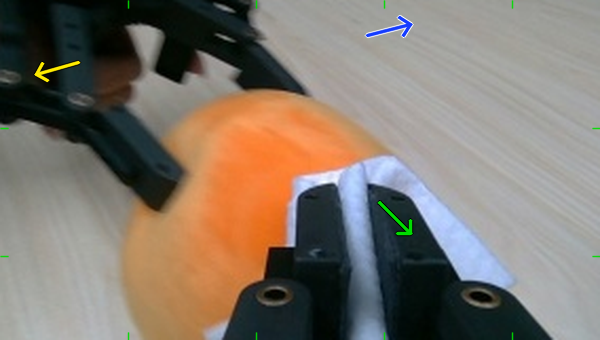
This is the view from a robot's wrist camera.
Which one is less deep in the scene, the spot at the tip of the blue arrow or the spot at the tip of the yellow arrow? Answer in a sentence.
The spot at the tip of the yellow arrow is the nearer one.
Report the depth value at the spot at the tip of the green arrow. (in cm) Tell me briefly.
Approximately 8.2 cm.
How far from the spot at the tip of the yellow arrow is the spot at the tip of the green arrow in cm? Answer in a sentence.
It comes to 14.9 cm.
